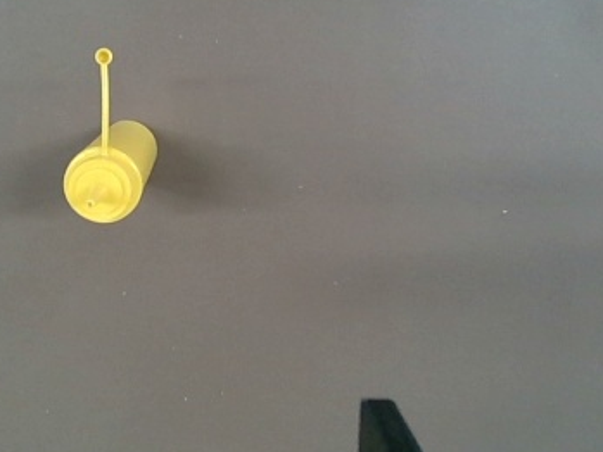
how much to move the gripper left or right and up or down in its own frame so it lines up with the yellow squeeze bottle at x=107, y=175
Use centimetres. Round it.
In the end effector's frame, pointing the fingers straight at the yellow squeeze bottle at x=107, y=175 calls for a shift of 5 cm to the left and 3 cm up.
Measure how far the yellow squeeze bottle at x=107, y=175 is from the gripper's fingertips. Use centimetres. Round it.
The fingertips are 24 cm from the yellow squeeze bottle at x=107, y=175.
